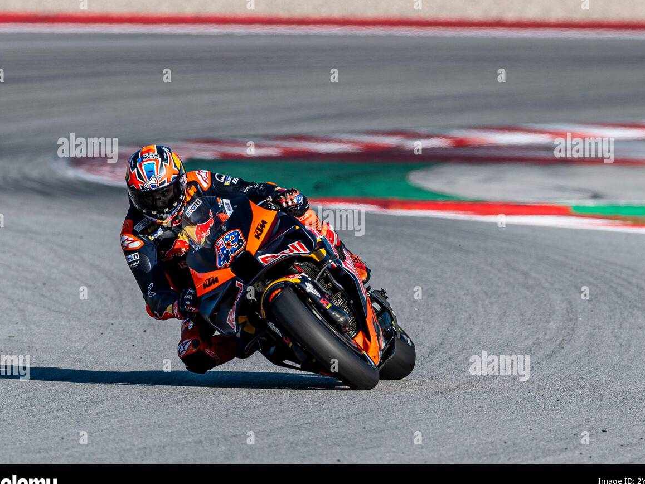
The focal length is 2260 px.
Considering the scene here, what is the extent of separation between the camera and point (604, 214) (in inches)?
896

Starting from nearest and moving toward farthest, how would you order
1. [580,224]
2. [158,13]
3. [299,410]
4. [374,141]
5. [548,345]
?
[299,410] → [548,345] → [580,224] → [374,141] → [158,13]

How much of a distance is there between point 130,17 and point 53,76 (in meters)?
7.68

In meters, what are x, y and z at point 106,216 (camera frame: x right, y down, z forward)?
(-2.27, -0.27, 23.70)

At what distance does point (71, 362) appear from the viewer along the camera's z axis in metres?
15.1

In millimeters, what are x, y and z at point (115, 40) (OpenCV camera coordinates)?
(-3701, -3587, 40279)

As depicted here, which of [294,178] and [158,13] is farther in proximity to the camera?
[158,13]

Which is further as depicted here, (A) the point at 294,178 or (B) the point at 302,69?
(B) the point at 302,69

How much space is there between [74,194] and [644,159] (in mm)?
6915

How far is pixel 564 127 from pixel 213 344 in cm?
1668

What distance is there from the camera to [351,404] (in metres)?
12.4

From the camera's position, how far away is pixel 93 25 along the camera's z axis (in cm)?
4263

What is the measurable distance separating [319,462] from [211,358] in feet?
10.3

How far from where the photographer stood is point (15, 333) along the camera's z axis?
1643 centimetres

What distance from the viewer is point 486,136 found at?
29.2m

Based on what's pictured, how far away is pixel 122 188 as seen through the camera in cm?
2581

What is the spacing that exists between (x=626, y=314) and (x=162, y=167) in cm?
518

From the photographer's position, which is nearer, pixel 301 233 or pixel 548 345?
pixel 301 233

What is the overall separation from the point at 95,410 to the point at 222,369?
2.65m

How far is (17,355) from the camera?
15369mm

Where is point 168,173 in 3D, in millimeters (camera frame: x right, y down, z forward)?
(-844, -376, 12334)

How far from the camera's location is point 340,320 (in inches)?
482

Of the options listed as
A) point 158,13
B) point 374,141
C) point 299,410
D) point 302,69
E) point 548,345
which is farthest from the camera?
point 158,13
